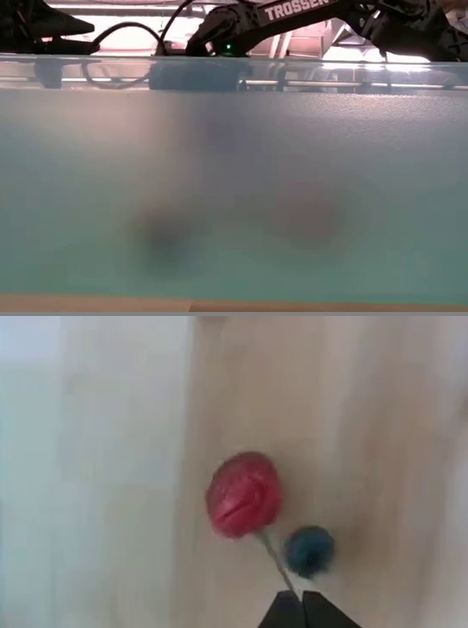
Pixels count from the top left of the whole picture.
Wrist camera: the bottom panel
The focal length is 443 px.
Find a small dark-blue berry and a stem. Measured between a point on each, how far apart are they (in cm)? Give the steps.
Small dark-blue berry: at (311, 548), depth ≈ 12.5 cm
Stem: at (272, 551), depth ≈ 13.3 cm
Gap across the image ≈ 1.1 cm
Depth gap = 13.3 - 12.5 = 0.8 cm
Straight-line distance = √(gap across the image² + depth gap²) = √(1.1² + 0.8²) = 1.4 cm
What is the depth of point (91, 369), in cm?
13.7
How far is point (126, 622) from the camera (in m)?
0.151
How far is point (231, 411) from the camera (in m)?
0.128
